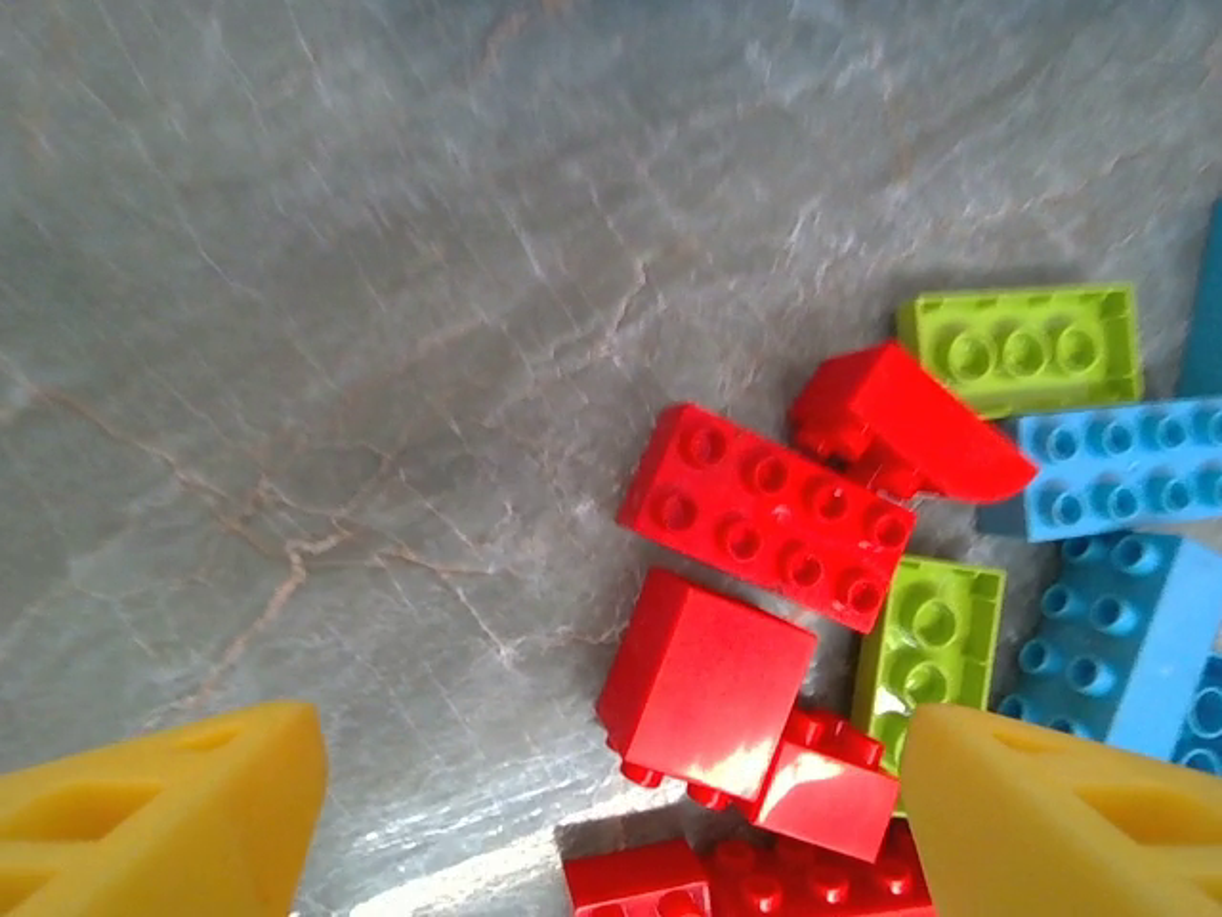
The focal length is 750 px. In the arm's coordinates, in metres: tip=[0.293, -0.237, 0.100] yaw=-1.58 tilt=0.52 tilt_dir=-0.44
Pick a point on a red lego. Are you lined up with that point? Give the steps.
Red lego: at (718, 495)
Where the gripper would land: (528, 613)
Offset right in the image ≈ 0.041 m
Offset up in the image ≈ 0.027 m
Image right, in the arm's axes = (cos(yaw), sin(yaw)) = (cos(-1.58), sin(-1.58)) = (-0.009, -1.000)
Image up, in the arm's axes = (-sin(yaw), cos(yaw)) = (1.000, -0.009)
Move = offset right × image right + offset up × image up = 0.041 × (-0.009, -1.000) + 0.027 × (1.000, -0.009) = (0.027, -0.041) m
New position = tip + move = (0.293, -0.237) + (0.027, -0.041) = (0.320, -0.278) m
Length of the move = √(0.027² + (-0.041)²) = 0.049 m
Lined up (within 0.02 m)? 0.049 ≥ 0.02, so no
